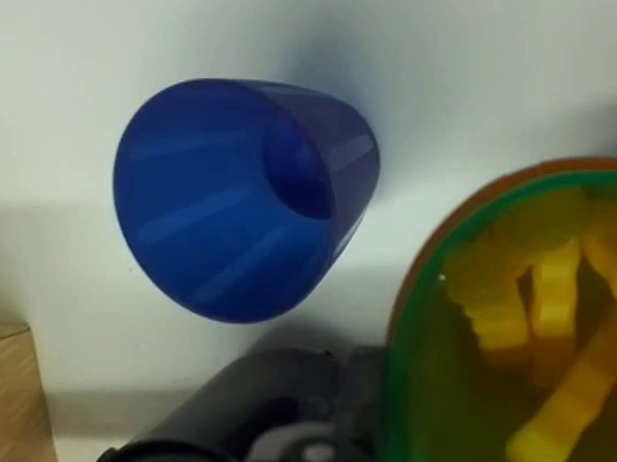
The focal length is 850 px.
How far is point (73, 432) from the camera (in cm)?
43.4
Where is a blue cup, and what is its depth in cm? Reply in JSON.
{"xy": [245, 166], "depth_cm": 34.2}
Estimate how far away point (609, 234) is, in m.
0.191
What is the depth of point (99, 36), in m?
0.354
